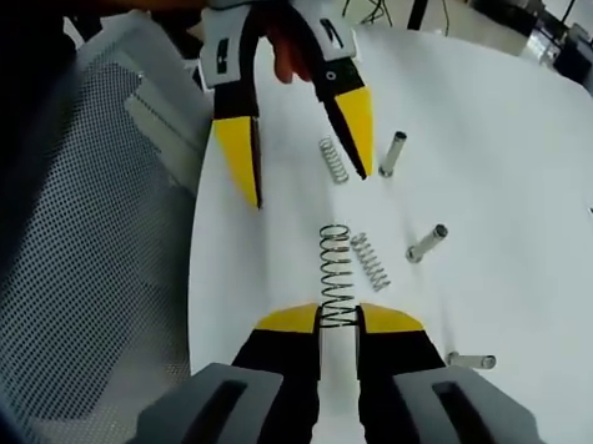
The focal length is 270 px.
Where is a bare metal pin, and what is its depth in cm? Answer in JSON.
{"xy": [417, 251], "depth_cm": 21.6}
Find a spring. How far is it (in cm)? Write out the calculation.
Location: (365, 252)
Endpoints: (356, 236), (383, 287)
Apparent size = √((383 - 356)² + (287 - 236)²) = 58 px
Real size ≈ 5.2 cm
Depth = focal length × real size / apparent size = 270 × 5.2 / 58 = 24.2 cm
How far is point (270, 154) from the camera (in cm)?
28.3
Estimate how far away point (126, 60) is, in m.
0.183
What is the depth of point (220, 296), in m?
0.199
